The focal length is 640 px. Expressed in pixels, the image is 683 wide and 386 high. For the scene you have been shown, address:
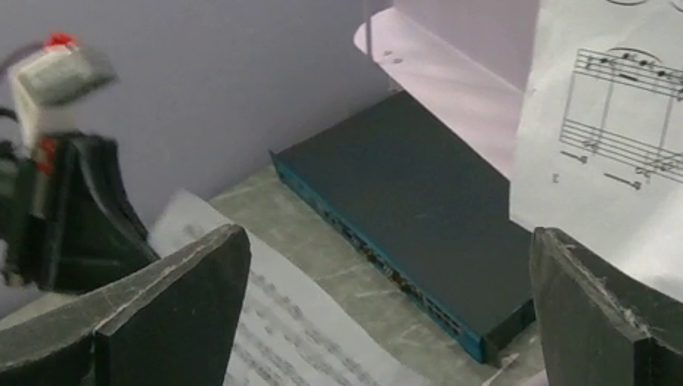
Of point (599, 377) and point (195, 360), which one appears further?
point (195, 360)

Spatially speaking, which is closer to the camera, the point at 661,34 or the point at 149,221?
the point at 661,34

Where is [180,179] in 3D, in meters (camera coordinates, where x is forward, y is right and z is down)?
(0.964, -0.230, -0.022)

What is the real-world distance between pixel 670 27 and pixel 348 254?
69.6cm

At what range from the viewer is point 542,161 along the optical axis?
0.195 metres

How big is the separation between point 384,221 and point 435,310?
14.7 centimetres

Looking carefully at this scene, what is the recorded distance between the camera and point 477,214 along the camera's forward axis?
0.778 m

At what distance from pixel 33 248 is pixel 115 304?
36.3cm

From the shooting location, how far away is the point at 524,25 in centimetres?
24.8

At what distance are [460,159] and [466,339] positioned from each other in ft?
0.922

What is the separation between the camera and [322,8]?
3.232 ft

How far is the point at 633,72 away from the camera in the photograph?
0.164m

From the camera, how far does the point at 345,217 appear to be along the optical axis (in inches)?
32.39

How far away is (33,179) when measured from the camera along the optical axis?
1.351 feet

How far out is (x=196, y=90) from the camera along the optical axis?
919 mm

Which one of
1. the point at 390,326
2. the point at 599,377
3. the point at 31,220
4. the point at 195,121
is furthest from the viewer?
the point at 195,121

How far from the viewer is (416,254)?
29.48 inches

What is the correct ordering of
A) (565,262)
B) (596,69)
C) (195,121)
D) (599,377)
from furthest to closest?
(195,121) > (596,69) > (565,262) > (599,377)

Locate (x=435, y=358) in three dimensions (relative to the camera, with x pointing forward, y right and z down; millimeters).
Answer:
(686, 103, 177)

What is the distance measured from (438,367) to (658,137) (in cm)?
55.3

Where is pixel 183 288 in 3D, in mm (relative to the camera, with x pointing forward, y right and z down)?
(113, -26, 16)

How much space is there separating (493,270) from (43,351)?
66.2cm

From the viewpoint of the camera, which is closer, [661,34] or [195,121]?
[661,34]
